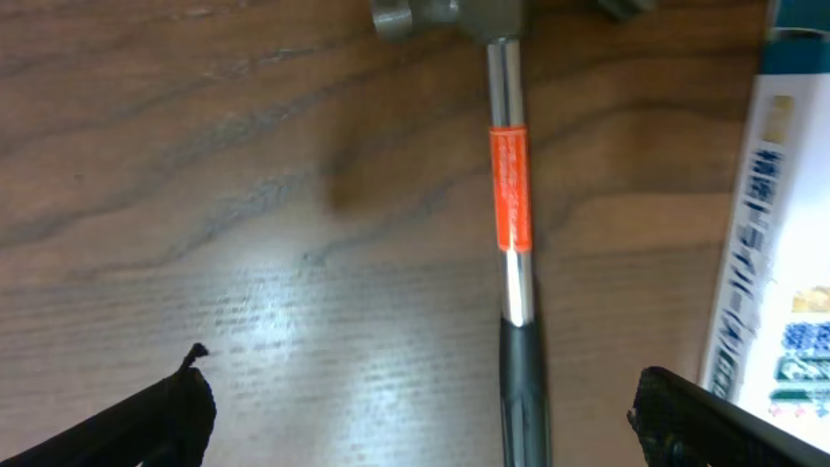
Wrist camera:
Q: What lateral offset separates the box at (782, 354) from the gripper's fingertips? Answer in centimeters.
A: For the box at (782, 354): 10.4 cm right.
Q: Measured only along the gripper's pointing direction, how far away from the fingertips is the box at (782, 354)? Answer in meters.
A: About 0.030 m, forward only.
